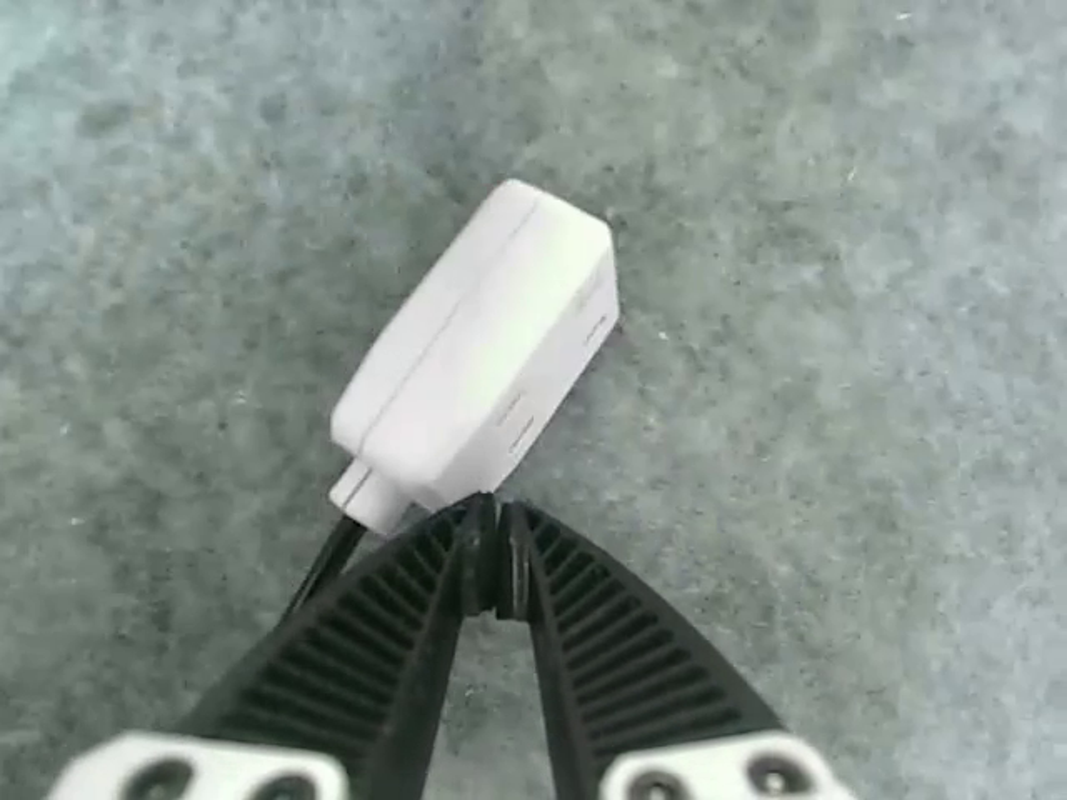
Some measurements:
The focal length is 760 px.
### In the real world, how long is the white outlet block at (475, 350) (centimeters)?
Roughly 6.4 centimeters.

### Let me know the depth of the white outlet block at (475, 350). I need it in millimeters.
The depth is 121 millimeters.

